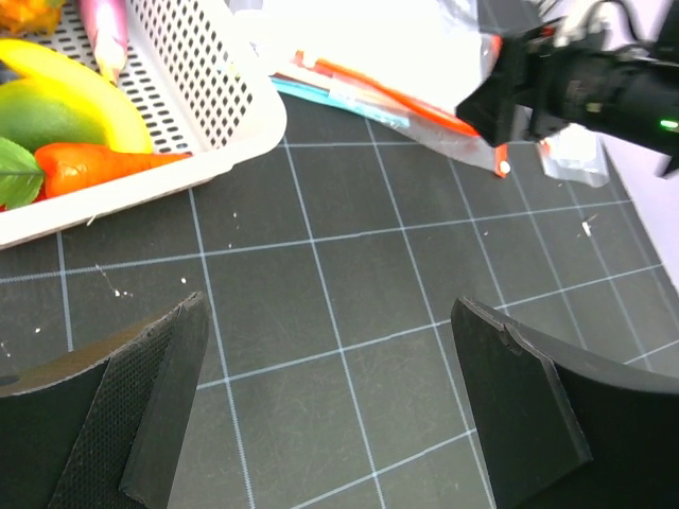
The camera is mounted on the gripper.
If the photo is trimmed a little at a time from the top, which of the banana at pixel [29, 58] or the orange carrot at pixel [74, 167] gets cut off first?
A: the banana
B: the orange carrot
A
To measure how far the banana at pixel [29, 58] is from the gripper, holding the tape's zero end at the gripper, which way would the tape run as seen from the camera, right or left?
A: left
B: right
A
